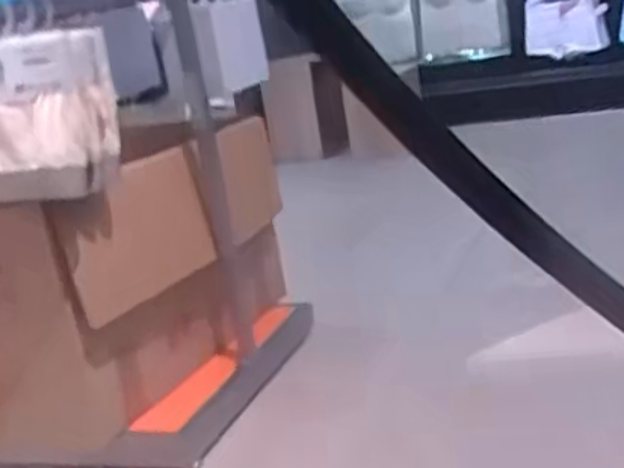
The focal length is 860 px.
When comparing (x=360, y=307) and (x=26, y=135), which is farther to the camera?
(x=360, y=307)

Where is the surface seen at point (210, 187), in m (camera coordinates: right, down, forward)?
(-0.139, -0.063, 1.195)

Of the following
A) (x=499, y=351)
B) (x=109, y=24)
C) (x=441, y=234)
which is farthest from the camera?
(x=441, y=234)

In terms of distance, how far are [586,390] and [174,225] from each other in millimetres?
639

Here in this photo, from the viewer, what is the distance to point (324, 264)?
1.523 m

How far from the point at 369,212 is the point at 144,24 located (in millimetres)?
583

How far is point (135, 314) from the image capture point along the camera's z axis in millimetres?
1167

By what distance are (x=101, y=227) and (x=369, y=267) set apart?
2.214 ft

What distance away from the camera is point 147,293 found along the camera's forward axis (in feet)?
3.785

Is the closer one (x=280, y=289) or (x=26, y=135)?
(x=26, y=135)

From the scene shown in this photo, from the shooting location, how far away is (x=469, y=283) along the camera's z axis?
1.638 metres

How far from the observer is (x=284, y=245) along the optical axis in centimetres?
147.1

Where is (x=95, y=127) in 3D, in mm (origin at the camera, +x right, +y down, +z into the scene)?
(-242, -120, 985)

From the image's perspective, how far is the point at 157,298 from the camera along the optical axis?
116.2 cm

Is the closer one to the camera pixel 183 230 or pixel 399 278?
pixel 183 230

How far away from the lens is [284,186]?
153.0 cm

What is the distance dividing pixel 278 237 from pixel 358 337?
249 mm

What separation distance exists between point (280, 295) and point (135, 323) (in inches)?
13.51

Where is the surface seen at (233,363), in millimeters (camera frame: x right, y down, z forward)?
(-113, 187, 1260)

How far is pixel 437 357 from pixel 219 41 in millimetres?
684

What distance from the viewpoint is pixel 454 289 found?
1.638 m

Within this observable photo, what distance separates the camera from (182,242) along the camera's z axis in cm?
115.6

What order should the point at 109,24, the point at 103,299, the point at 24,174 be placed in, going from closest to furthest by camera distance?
1. the point at 24,174
2. the point at 103,299
3. the point at 109,24
